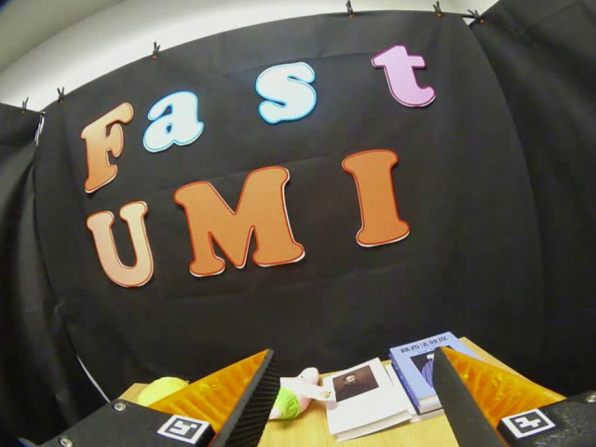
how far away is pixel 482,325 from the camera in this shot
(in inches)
31.7
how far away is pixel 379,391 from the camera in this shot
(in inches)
21.3
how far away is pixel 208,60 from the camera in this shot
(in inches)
37.2
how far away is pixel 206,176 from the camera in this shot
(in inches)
36.3
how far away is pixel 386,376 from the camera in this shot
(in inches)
23.2
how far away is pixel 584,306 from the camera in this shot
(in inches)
22.9
